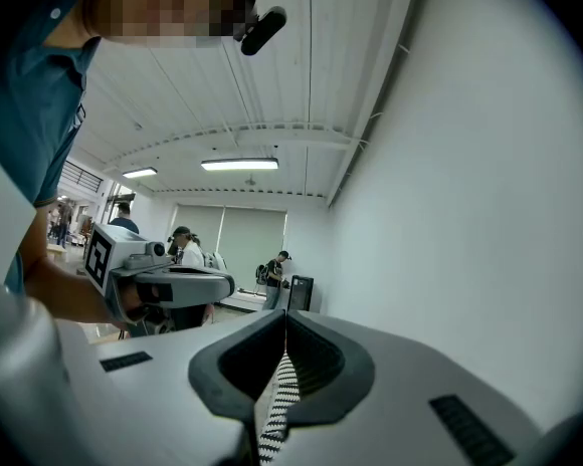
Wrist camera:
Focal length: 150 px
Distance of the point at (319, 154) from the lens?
2.26 metres.
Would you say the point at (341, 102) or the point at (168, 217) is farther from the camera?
I think the point at (168, 217).
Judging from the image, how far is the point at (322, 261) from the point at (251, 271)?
I'd say 1.78 metres.
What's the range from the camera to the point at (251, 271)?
About 3.73 metres.
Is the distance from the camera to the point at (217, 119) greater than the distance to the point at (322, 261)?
no
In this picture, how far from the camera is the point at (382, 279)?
It's 1.12 metres away.
